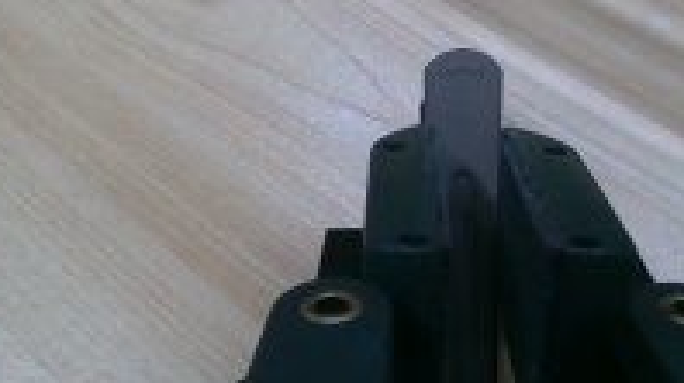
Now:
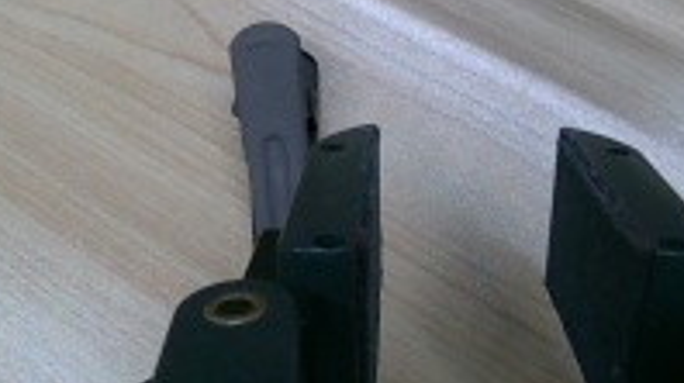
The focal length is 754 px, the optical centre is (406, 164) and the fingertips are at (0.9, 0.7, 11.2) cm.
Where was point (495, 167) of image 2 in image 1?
[672, 239]
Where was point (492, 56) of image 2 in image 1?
[673, 135]
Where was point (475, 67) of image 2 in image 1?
[655, 144]
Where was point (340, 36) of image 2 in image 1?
[512, 99]
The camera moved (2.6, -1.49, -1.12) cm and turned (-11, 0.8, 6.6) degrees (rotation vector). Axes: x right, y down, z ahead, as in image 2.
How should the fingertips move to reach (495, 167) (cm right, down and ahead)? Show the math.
Match in image 1: (672, 239)
Lens distortion: small
With the camera's turn undone = (672, 239) rotated by (11, -0.8, -6.6) degrees = (660, 64)
Disparity in x = 660 - 495 = 165 px
Pixels from centre = 660 - 406 = 254 px
Depth = (focal length * move right - pixels from centre * move ahead) / disparity = (754 * 2.6 - 254 * (-1.12)) / 165 = (1960.4 - (-284.48)) / 165 = 2244.88 / 165 = 13.6 cm
Right of the camera = (x - centre x) * depth / focal length = (495 - 406) * 13.6 / 754 = 1.6 cm
Down from the camera = (y - centre y) * depth / focal length = (167 - 164) * 13.6 / 754 = 0.1 cm
Offset = (right, down, depth) - fingertips = (1.6, 0.1, 13.6) - (0.9, 0.7, 11.2) = (0.7, -0.6, 2.4) cm
If I closed now, would that point be between the fingertips? no
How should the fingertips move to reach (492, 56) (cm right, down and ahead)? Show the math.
Match in image 1: (673, 135)
Lens distortion: small
With the camera's turn undone = (673, 135) rotated by (11, -0.8, -6.6) degrees = (655, -43)
Disparity in x = 655 - 492 = 163 px
Pixels from centre = 655 - 406 = 249 px
Depth = (focal length * move right - pixels from centre * move ahead) / disparity = (754 * 2.6 - 249 * (-1.12)) / 163 = (1960.4 - (-278.88)) / 163 = 2239.28 / 163 = 13.7 cm
Right of the camera = (x - centre x) * depth / focal length = (492 - 406) * 13.7 / 754 = 1.6 cm
Down from the camera = (y - centre y) * depth / focal length = (56 - 164) * 13.7 / 754 = -2.0 cm
Offset = (right, down, depth) - fingertips = (1.6, -2.0, 13.7) - (0.9, 0.7, 11.2) = (0.7, -2.7, 2.5) cm
If I closed now, would that point be between the fingertips? no
